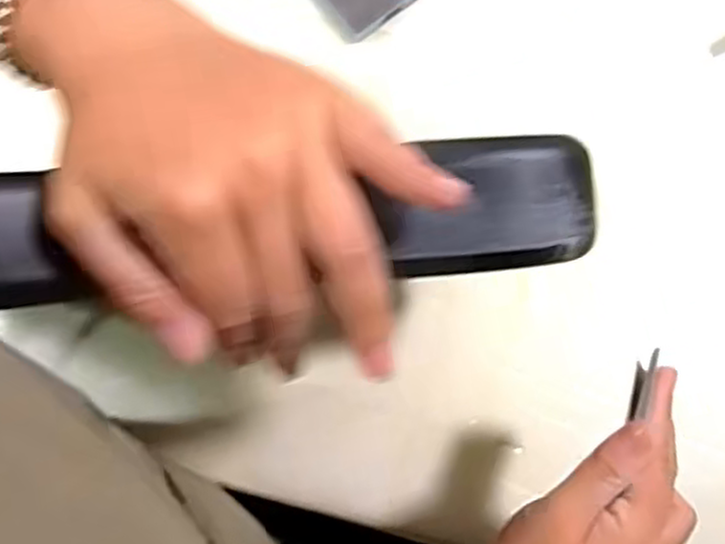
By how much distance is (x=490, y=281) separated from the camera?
0.49 metres

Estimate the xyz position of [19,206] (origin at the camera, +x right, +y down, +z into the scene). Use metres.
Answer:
(-0.106, -0.021, 0.246)

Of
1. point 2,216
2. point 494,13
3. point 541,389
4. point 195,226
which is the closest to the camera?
point 195,226

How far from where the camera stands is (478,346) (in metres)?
0.49

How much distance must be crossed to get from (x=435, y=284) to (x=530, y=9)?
0.741ft

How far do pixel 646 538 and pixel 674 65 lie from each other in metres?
0.36

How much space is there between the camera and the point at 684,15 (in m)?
0.51

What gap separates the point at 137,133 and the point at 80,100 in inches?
1.01

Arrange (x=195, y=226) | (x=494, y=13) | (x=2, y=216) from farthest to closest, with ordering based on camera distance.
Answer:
(x=494, y=13), (x=2, y=216), (x=195, y=226)

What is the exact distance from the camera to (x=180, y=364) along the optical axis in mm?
512

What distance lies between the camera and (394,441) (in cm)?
49.8

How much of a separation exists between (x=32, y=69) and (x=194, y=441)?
0.994 ft

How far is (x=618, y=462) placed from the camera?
32.0cm

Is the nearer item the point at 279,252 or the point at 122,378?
the point at 279,252

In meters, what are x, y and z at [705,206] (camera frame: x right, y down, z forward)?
(0.258, -0.049, 0.531)

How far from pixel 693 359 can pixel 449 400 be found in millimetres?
187

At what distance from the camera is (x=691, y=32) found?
0.51m

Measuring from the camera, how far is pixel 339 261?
22.1 cm

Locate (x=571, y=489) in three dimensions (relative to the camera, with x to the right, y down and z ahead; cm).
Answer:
(9.0, 9.2, 31.9)

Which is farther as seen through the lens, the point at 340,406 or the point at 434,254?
the point at 340,406

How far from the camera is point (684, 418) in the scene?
0.51 m
